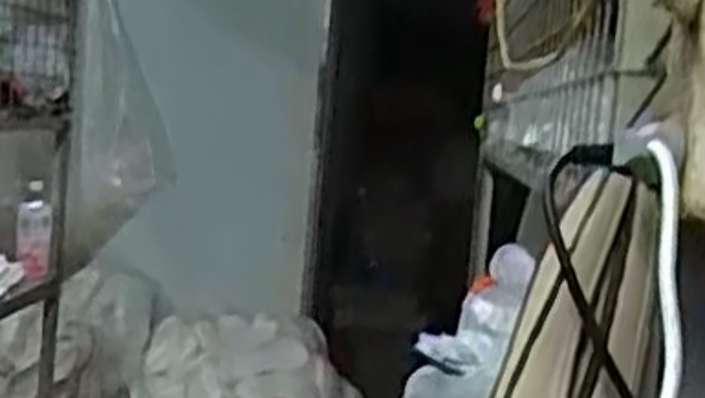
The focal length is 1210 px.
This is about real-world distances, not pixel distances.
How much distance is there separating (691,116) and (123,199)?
2.213m

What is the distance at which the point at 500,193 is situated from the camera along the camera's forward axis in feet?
8.758

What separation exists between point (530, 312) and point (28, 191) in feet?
7.069

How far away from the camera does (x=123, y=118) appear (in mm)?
2697

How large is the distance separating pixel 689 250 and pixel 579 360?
12.3 cm

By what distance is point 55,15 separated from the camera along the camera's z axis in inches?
100.68

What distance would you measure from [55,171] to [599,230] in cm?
217.0

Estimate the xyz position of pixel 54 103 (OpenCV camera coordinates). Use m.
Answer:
(-0.624, -0.199, 2.514)

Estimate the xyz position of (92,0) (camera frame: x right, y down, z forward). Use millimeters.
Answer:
(-516, -393, 2390)

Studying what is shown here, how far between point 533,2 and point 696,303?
0.989 meters

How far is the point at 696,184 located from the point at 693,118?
0.120 feet

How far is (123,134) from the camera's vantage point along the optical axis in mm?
2740

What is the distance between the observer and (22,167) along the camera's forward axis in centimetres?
265.5

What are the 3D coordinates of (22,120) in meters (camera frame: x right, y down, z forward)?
(-0.665, -0.159, 2.421)

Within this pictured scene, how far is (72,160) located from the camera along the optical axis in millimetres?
2716

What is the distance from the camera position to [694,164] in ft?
2.028

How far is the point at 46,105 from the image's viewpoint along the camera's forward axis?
245.7 centimetres

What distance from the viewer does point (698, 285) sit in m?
0.661

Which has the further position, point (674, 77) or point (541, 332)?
point (541, 332)
